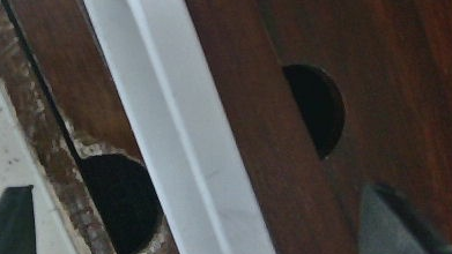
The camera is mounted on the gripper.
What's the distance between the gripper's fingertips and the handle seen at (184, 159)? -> 1.3 cm
